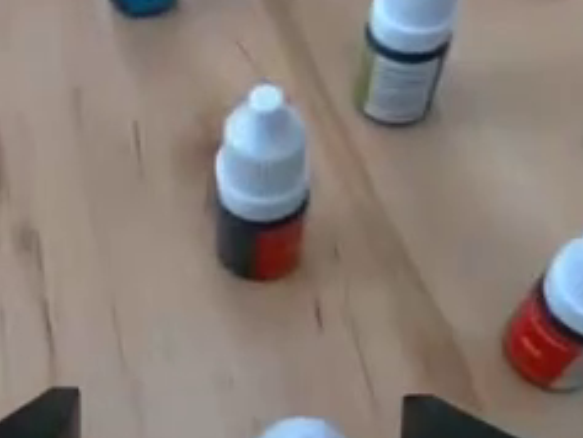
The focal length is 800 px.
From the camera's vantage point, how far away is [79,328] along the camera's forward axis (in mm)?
164

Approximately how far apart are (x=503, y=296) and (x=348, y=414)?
0.043 metres

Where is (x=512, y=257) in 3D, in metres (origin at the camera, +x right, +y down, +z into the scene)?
(0.047, 0.009, 0.179)

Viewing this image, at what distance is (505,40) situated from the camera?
0.215m

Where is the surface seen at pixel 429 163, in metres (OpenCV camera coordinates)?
(0.031, -0.012, 0.192)

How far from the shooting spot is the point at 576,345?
0.147 m

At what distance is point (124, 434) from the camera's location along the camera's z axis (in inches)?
5.98

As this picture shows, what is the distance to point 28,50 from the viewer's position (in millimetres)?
207

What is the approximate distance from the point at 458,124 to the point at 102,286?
3.66 inches

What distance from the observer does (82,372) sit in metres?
0.159

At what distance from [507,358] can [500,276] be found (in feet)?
0.064

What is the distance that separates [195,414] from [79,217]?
0.055m

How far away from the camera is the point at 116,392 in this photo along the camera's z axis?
0.157 m

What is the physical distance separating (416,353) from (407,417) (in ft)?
0.196

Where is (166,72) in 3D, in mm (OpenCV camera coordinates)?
(-33, -37, 204)

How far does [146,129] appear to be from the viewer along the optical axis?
195mm

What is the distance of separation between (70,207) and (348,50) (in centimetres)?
8.2

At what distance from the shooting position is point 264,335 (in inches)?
6.52
